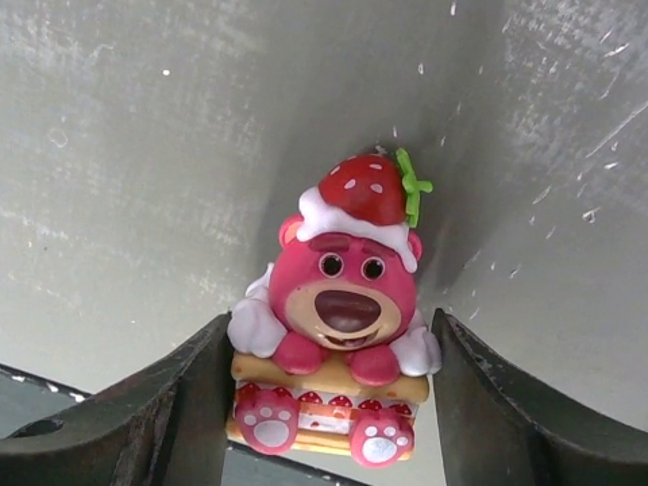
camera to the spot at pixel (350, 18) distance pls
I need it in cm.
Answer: Roughly 11.7 cm from the viewpoint.
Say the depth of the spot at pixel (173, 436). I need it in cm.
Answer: The camera is 8.6 cm from the spot at pixel (173, 436).
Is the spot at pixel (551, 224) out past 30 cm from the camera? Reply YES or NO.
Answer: NO
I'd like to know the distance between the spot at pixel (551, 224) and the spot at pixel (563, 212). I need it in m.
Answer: My estimate is 0.005 m.
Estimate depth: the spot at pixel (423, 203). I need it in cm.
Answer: The depth is 13.9 cm.
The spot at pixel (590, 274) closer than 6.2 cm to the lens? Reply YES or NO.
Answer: NO
